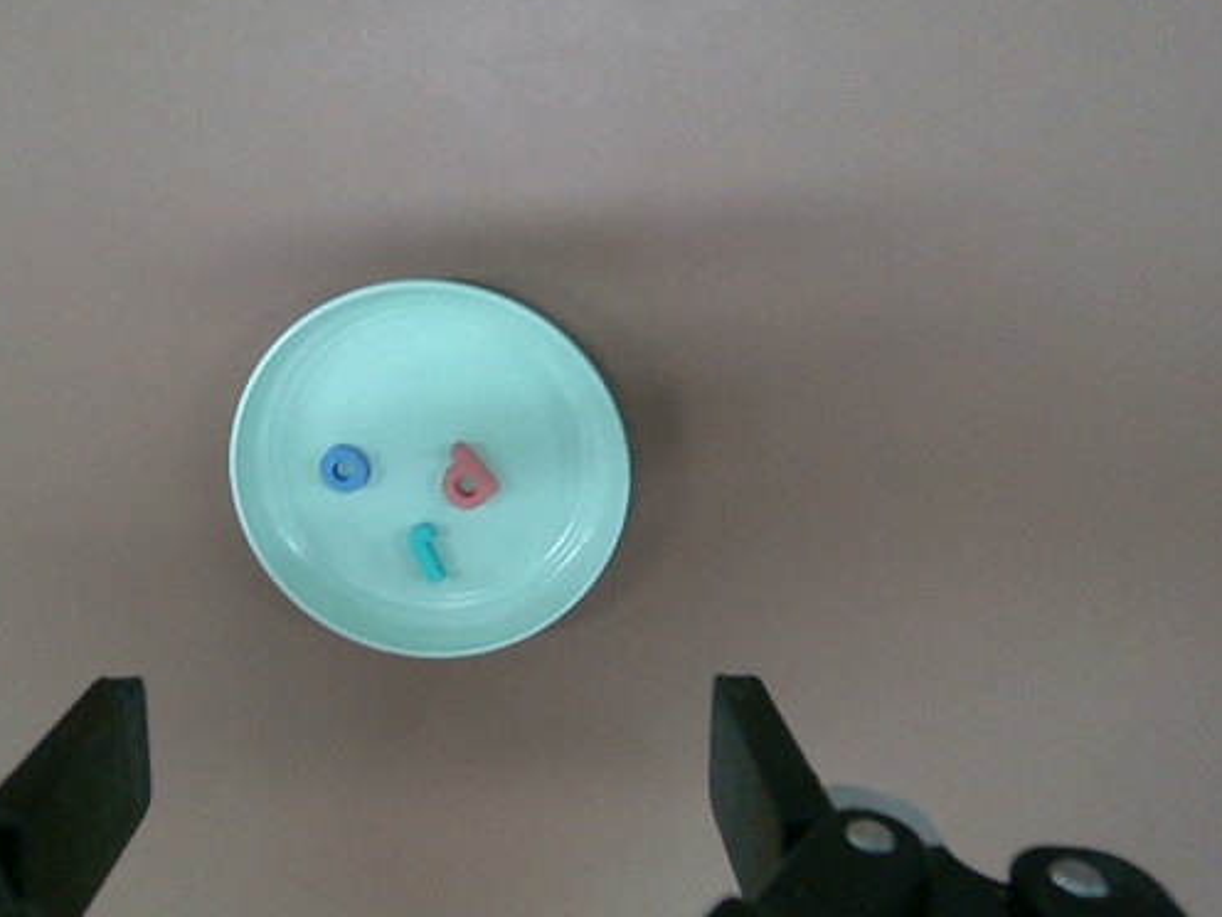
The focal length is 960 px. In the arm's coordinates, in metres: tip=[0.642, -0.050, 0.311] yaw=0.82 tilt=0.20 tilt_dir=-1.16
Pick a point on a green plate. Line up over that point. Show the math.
Green plate: at (535, 375)
Where the gripper would land: (520, 300)
Error right in the picture: about 0.007 m
Error up in the picture: about -0.041 m
Picture right, in the arm's axes = (cos(yaw), sin(yaw)) = (cos(0.82), sin(0.82)) = (0.682, 0.731)
Picture up, in the arm's axes = (-sin(yaw), cos(yaw)) = (-0.731, 0.682)
Move = error right * picture right + error up * picture up = 0.007 * (0.682, 0.731) + (-0.041) * (-0.731, 0.682) = (0.035, -0.023) m
New position = tip + move = (0.642, -0.050) + (0.035, -0.023) = (0.677, -0.073) m
Distance to move = sqrt(0.035^2 + (-0.023)^2) = 0.042 m
Lined up before the move (within 0.02 m)? 0.042 >= 0.02, so no
